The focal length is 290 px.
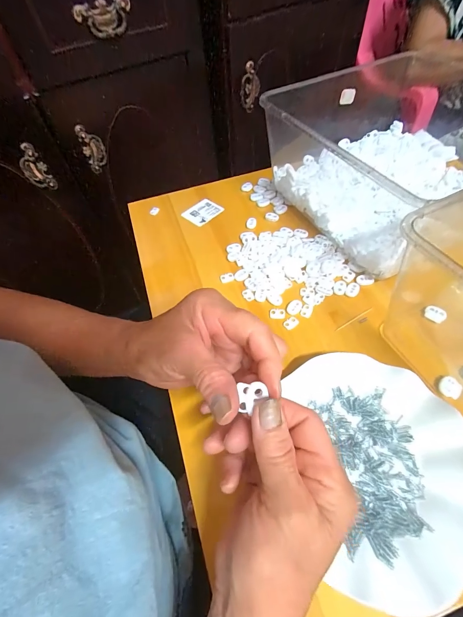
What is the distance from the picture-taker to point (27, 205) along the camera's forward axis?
59.4 cm

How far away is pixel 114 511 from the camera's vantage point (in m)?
0.20

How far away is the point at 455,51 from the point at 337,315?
763 millimetres

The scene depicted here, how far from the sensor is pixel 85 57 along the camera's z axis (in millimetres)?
483

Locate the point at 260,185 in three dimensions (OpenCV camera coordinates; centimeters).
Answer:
(5.1, -21.9, 52.4)

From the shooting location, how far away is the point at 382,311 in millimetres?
360

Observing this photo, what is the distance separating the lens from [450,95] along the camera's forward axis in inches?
32.12

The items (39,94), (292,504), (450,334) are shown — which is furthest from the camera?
(39,94)

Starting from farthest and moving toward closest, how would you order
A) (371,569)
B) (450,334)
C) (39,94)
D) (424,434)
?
1. (39,94)
2. (450,334)
3. (424,434)
4. (371,569)

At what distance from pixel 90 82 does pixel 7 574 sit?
65.1cm

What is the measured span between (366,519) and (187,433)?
0.562 ft

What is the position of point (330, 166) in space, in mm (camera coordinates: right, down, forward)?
(172, -248, 513)

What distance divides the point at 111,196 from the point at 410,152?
58.6 cm

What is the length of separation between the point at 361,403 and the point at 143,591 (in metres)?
0.23

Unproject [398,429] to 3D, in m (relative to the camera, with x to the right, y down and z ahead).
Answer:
(0.158, 0.115, 0.280)

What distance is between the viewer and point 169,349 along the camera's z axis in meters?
0.20

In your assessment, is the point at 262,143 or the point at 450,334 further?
the point at 262,143

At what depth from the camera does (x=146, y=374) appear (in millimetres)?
227

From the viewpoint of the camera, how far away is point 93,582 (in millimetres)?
169

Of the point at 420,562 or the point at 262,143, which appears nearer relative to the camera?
the point at 420,562

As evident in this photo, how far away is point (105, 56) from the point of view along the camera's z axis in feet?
1.58

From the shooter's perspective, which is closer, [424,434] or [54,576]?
[54,576]

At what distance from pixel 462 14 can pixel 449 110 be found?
0.749 feet
